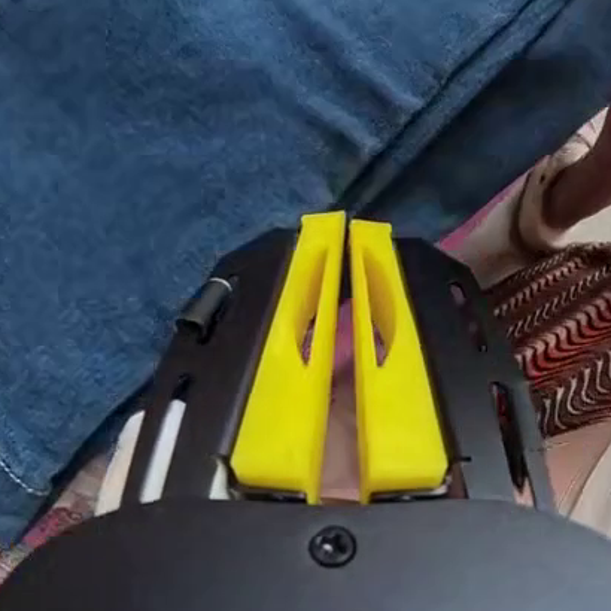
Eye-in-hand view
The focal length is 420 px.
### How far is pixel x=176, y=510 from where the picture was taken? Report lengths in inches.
2.3 inches

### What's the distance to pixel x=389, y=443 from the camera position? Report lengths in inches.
2.8 inches

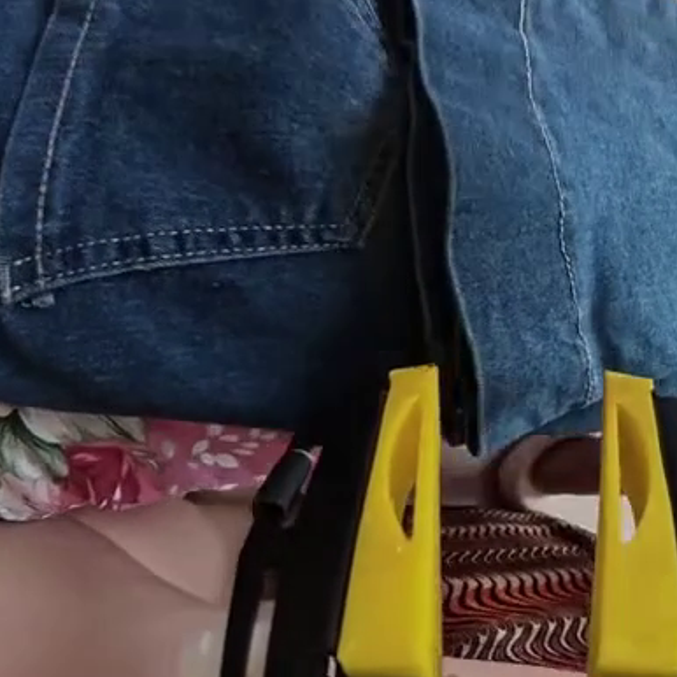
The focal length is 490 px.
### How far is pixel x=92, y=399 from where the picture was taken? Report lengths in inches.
8.0 inches

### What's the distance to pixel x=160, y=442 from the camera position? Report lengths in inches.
10.0 inches

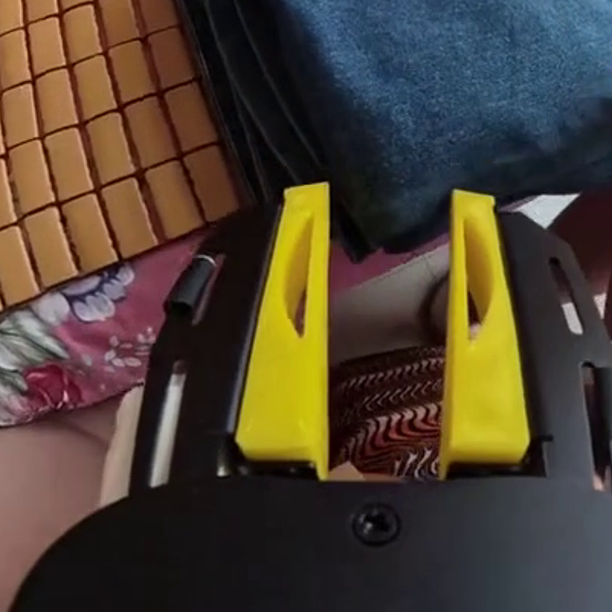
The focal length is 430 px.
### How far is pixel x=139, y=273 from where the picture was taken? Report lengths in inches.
11.6 inches

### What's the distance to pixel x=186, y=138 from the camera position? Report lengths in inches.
11.3 inches

